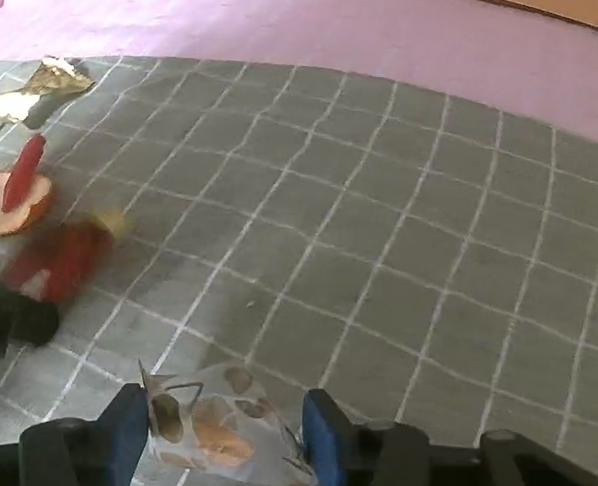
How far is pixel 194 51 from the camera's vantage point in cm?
33.8

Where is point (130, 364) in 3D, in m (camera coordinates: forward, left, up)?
(0.202, 0.064, -0.047)

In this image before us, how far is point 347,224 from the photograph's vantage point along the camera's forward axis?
236 millimetres

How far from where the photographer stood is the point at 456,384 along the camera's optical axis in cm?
18.9

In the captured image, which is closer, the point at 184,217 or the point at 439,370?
the point at 439,370

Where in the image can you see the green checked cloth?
(417, 253)

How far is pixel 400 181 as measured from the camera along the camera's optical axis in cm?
25.0

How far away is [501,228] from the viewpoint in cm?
22.9

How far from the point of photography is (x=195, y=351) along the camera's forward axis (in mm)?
204

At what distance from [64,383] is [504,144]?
0.230 m

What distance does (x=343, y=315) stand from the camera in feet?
0.688

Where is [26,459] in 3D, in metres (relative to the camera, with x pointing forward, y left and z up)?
(0.073, 0.041, -0.034)

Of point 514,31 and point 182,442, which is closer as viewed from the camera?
point 182,442

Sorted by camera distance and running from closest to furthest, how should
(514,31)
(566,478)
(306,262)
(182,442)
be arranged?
(566,478) < (182,442) < (306,262) < (514,31)

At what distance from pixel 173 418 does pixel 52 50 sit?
1.115ft

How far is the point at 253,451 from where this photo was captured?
0.125 meters

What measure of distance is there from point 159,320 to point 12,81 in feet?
0.792
